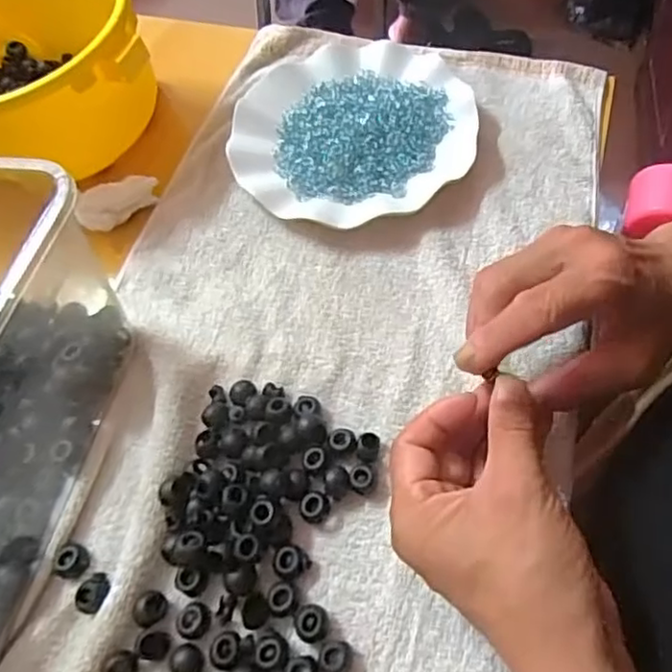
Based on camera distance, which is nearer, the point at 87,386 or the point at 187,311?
the point at 87,386

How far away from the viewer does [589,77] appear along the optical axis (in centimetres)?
47.5

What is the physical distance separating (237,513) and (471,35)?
1270mm

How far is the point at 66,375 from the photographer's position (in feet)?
1.30

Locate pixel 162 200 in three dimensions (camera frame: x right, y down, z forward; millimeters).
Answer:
(-124, -104, 485)

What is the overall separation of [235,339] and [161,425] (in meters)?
0.07

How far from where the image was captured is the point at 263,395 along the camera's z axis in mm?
399

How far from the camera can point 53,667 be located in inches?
14.37

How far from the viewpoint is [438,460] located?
331 mm

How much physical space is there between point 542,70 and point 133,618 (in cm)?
45.6

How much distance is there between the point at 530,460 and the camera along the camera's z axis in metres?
0.29

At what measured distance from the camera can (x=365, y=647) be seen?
340mm

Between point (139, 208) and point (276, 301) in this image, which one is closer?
point (276, 301)

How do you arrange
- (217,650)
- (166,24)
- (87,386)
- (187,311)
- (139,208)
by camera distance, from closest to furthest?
(217,650), (87,386), (187,311), (139,208), (166,24)

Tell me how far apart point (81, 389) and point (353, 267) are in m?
0.17

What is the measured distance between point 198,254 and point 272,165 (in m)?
0.08

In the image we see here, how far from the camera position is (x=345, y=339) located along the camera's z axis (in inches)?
16.34

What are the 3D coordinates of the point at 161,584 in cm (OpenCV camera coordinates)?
(-8.2, 11.8, 36.6)

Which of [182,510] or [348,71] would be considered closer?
[182,510]

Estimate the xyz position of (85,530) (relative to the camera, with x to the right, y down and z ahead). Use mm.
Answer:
(-129, 97, 393)

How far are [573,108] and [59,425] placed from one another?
0.41m

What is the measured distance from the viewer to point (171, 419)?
15.71 inches

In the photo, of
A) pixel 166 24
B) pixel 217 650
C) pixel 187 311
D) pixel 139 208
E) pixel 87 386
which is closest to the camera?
pixel 217 650
